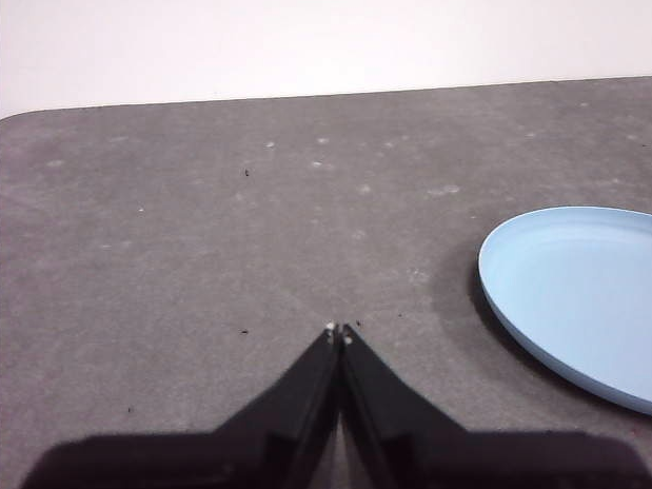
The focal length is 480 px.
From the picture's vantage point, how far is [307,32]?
0.709m

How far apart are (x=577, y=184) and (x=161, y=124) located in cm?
51.6

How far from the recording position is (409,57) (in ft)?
2.464

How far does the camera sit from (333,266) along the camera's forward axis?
14.50 inches

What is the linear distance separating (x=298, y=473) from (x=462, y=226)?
365mm

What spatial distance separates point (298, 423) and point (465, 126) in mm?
606

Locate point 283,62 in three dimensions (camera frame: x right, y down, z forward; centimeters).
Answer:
(-6.4, -27.5, 72.8)

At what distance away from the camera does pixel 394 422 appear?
0.081 metres

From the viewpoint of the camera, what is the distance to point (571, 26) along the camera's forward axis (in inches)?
30.09

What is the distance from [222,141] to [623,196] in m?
0.444

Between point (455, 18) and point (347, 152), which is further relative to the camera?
point (455, 18)

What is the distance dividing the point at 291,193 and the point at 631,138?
431mm

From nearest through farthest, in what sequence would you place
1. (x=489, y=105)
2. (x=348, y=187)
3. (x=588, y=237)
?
(x=588, y=237), (x=348, y=187), (x=489, y=105)

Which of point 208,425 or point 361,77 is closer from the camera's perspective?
point 208,425

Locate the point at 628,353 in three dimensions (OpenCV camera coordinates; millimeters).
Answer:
(179, 65, 281)

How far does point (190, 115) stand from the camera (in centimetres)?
68.2

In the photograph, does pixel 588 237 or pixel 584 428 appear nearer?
pixel 584 428

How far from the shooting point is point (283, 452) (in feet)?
0.216

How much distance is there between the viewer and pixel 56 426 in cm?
25.2

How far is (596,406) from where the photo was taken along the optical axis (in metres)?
0.254

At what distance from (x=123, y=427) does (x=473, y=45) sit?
0.734m

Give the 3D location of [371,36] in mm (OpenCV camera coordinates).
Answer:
(69, -316, 726)

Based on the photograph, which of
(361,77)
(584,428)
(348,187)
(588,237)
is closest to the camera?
(584,428)
